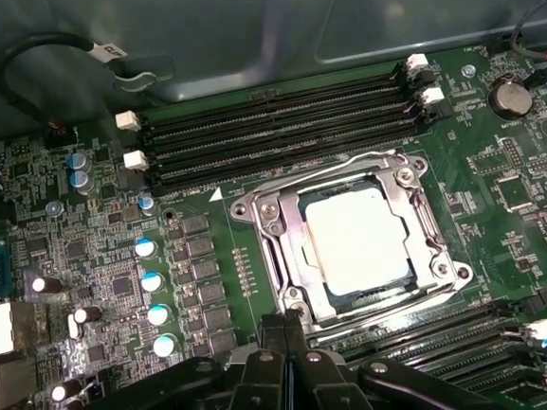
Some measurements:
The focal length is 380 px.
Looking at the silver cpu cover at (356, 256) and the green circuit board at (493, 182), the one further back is the green circuit board.
